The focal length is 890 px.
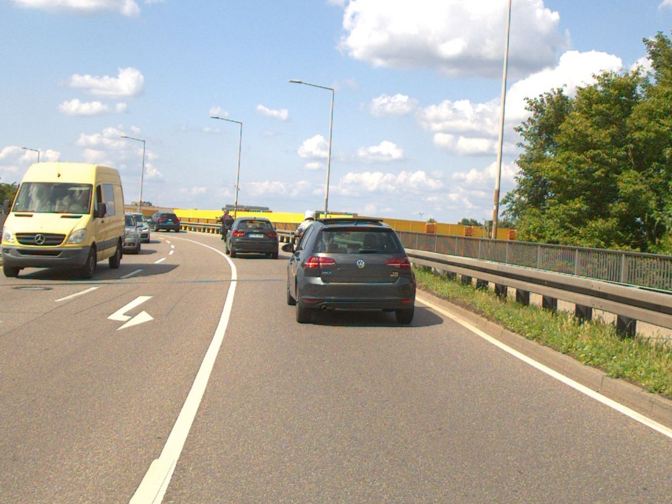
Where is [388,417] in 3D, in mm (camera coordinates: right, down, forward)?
(406, 1224, 6968)

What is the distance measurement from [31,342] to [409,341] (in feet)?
15.0

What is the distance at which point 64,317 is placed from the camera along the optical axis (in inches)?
517

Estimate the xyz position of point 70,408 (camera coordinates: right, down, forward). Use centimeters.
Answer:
(-210, 118, 712)

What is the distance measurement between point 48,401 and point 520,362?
4947mm

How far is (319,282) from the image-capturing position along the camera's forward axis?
12.0 metres

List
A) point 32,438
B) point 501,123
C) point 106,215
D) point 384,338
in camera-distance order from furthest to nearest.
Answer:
point 501,123 → point 106,215 → point 384,338 → point 32,438

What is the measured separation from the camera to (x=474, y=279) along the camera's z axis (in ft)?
57.5

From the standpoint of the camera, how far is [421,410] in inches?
283

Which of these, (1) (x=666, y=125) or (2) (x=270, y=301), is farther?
(1) (x=666, y=125)

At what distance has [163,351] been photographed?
1008cm

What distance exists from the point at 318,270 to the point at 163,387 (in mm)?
4324

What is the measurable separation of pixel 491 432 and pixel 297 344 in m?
4.76

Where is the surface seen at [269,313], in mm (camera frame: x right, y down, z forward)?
(-1049, 928, 14193)

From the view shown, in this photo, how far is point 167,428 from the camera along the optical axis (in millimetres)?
6693

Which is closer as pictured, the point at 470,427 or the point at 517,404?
the point at 470,427

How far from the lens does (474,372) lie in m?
8.97

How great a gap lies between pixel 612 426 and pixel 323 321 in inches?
272

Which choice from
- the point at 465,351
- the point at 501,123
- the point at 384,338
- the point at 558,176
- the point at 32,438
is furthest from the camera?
the point at 501,123

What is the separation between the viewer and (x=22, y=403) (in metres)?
7.23

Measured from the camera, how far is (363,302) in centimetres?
1199

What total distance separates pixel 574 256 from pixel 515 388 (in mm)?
11957

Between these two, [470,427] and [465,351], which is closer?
[470,427]
